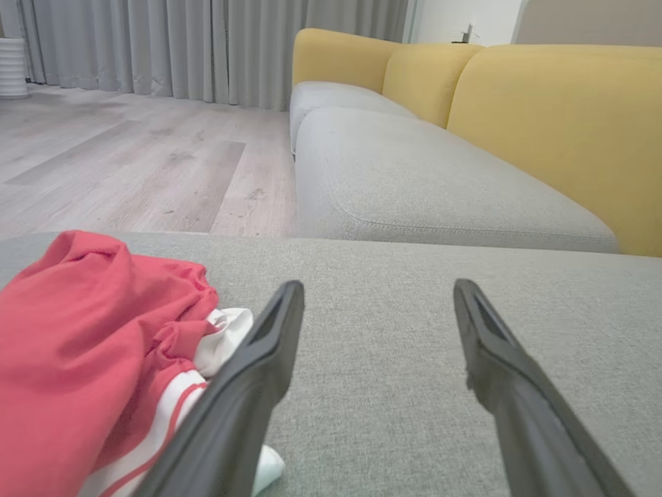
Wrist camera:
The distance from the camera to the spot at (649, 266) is 16.2 in.
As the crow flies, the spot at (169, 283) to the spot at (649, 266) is 20.3 in.
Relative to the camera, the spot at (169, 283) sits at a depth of 9.1 in.
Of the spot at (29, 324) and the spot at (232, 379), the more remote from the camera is the spot at (29, 324).
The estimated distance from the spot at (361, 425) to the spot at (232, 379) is 5.2 in.
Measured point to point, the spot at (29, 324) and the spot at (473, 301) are 7.4 in apart.
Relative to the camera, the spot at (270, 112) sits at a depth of 130.7 in.
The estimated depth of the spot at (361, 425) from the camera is 7.3 in.
